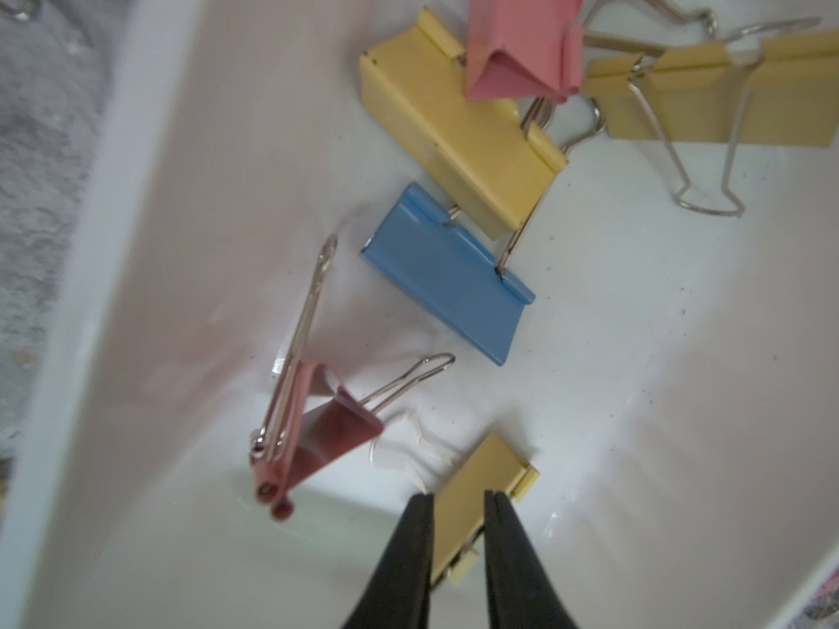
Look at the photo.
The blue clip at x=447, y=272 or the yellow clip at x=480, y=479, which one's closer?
blue clip
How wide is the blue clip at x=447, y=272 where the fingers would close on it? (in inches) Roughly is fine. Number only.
1
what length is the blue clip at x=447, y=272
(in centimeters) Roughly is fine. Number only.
5
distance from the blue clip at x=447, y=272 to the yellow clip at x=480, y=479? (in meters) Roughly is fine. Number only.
0.08
